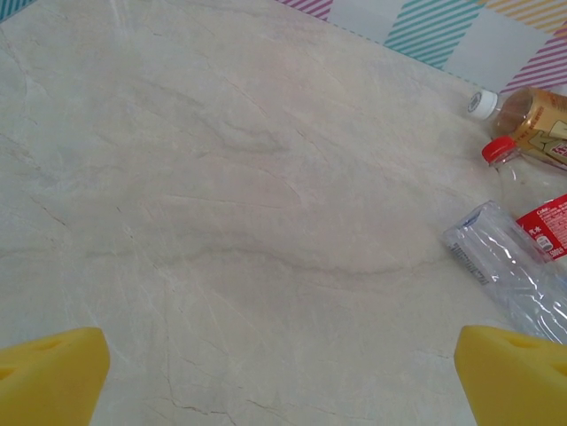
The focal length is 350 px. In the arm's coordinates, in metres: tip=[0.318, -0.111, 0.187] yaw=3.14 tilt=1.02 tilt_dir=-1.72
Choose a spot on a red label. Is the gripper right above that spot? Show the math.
Red label: at (545, 226)
Where the gripper would land: (222, 393)
Error right in the image ≈ 0.272 m
Error up in the image ≈ 0.130 m
Image right, in the arm's axes = (cos(yaw), sin(yaw)) = (cos(3.14), sin(3.14)) = (-1.000, 0.002)
Image up, in the arm's axes = (-sin(yaw), cos(yaw)) = (-0.002, -1.000)
Move = error right × image right + error up × image up = 0.272 × (-1.000, 0.002) + 0.130 × (-0.002, -1.000) = (-0.272, -0.129) m
Target = tip + move = (0.318, -0.111) + (-0.272, -0.129) = (0.046, -0.240) m
Length of the move = √((-0.272)² + (-0.129)²) = 0.301 m
Lined up (within 0.02 m)? 0.301 ≥ 0.02, so no
